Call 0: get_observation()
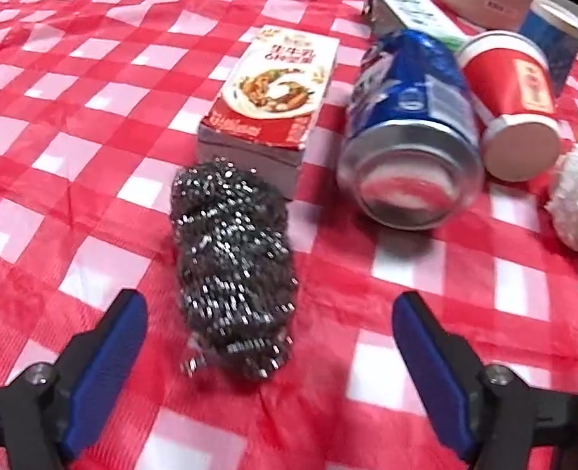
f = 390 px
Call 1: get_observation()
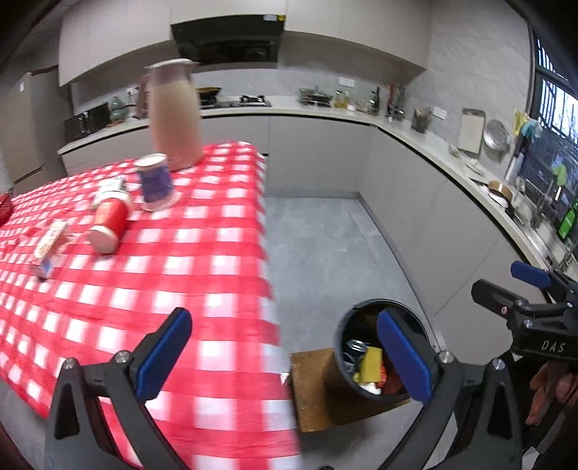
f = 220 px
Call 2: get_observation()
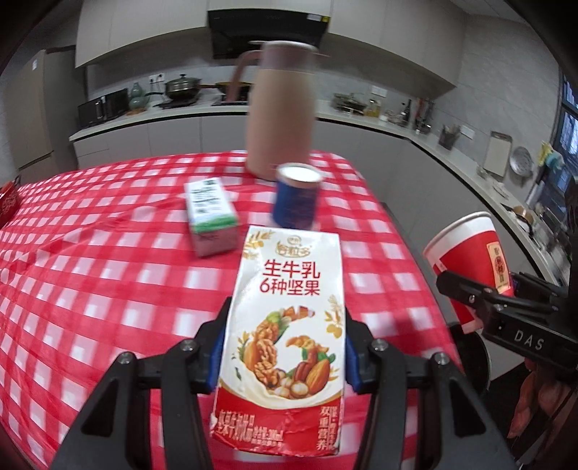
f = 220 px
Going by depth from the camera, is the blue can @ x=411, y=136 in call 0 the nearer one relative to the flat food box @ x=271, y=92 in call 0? Yep
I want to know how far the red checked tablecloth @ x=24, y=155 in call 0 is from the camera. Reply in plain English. About 18.6 cm.
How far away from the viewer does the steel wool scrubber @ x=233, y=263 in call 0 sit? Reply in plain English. The steel wool scrubber @ x=233, y=263 in call 0 sits about 12.3 cm away.
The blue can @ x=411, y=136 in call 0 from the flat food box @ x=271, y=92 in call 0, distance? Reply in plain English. Close to 8.0 cm.
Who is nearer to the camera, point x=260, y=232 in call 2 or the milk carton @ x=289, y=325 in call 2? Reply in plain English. Closer: the milk carton @ x=289, y=325 in call 2
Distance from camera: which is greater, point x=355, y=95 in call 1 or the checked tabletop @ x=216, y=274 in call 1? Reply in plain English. The more distant is point x=355, y=95 in call 1.
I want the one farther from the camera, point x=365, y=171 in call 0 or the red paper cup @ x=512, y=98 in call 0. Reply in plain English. the red paper cup @ x=512, y=98 in call 0
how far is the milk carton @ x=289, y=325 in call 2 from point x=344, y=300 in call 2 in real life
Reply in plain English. Best guess: 2.9 cm.
